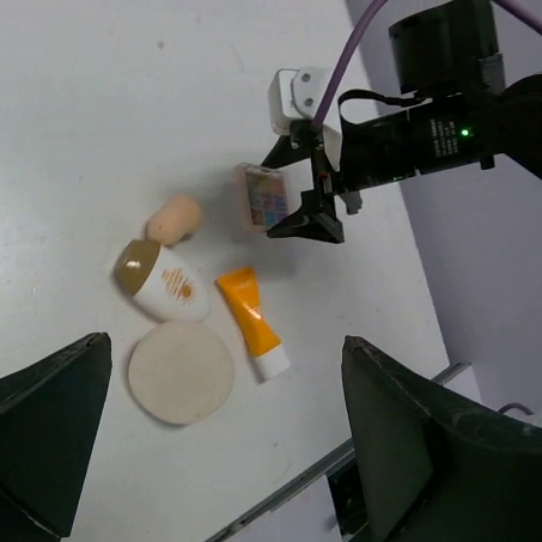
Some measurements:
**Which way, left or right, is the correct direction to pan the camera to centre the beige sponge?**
left

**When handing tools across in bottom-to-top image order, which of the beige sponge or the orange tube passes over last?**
the beige sponge

